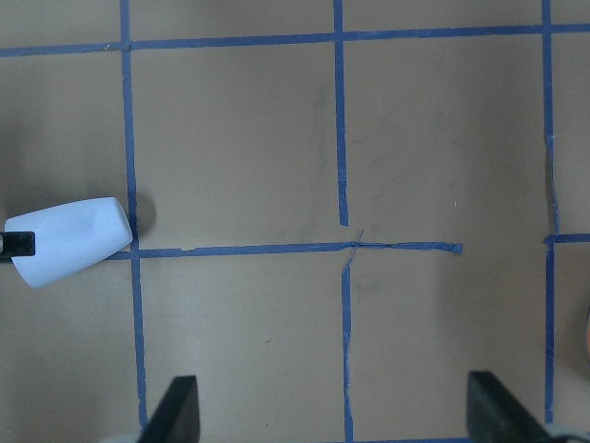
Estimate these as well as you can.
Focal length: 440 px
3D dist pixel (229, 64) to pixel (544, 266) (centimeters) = 43.2
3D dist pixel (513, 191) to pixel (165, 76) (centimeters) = 42.0
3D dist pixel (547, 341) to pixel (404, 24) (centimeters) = 40.3
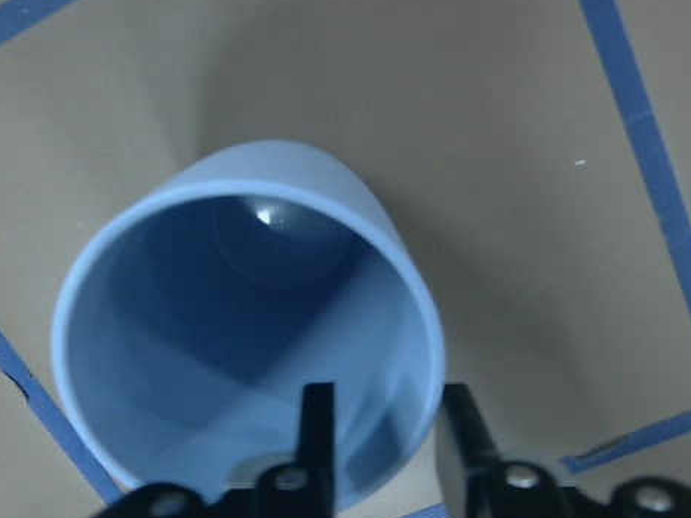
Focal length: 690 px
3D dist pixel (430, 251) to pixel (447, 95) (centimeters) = 5.4
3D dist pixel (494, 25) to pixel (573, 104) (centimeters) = 3.6
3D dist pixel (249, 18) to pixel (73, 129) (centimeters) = 6.9
